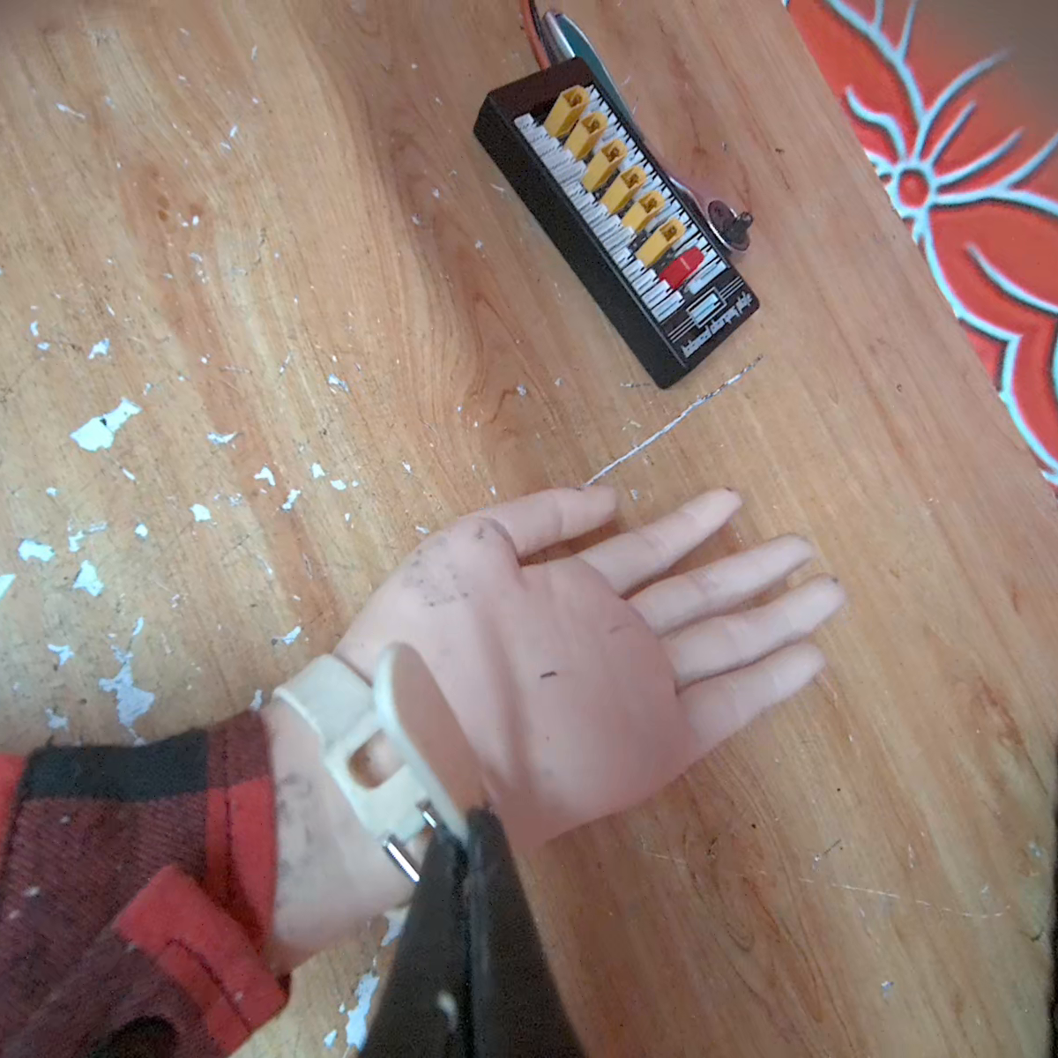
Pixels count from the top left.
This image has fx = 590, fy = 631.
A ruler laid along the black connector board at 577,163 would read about 0.144 meters.
